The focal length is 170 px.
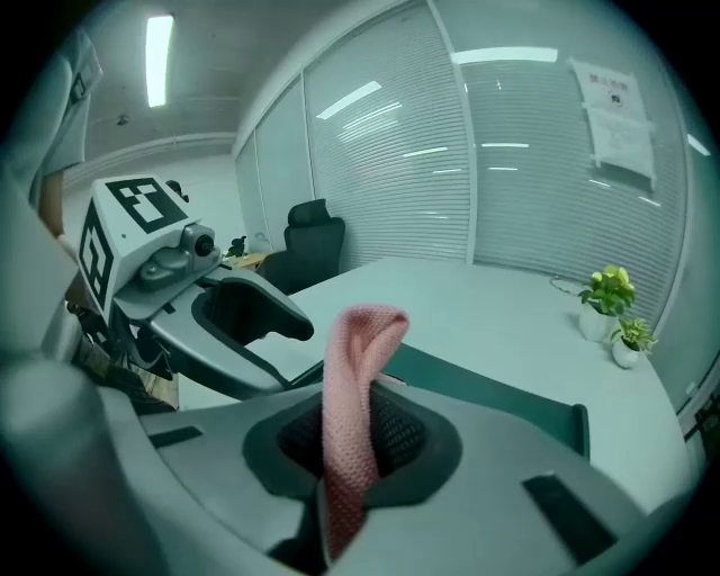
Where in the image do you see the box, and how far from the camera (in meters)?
[495, 387], 0.117 meters

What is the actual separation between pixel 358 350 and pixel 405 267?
2.176ft

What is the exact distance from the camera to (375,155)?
77.5 cm

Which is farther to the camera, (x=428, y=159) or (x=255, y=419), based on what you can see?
(x=428, y=159)

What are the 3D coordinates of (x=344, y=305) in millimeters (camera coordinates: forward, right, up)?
(440, -38, -34)

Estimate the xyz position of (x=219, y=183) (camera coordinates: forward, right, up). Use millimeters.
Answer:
(2032, -2275, 1771)

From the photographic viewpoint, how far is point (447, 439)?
0.133 feet

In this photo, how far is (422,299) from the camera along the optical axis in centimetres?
42.8

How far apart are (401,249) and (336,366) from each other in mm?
905

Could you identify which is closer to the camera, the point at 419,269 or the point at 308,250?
the point at 419,269

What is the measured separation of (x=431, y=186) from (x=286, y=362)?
0.868m

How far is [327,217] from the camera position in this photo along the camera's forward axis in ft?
3.456

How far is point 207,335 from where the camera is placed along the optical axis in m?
0.074

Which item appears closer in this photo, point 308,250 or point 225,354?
point 225,354

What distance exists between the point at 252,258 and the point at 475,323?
6.488ft

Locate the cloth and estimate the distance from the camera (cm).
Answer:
(358,383), 8.5 cm

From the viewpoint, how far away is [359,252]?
1.107 meters

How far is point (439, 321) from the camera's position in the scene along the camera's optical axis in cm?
33.3

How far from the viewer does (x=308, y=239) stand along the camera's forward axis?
112.3 centimetres
